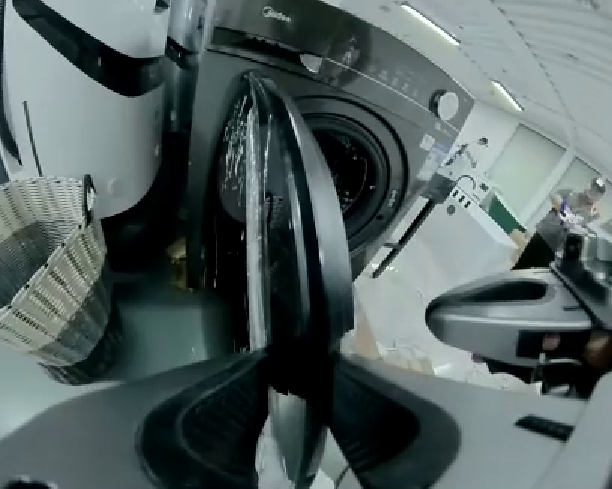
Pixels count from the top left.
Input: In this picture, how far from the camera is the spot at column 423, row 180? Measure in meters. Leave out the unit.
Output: 0.559
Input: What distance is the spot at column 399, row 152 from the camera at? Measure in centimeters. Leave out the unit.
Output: 49.1
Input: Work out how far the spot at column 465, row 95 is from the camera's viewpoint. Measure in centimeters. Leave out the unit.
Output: 41.5
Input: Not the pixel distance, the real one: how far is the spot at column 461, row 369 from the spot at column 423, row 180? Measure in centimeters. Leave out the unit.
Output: 158.7
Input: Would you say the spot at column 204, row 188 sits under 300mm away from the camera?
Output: no
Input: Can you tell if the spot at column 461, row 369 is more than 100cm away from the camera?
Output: yes
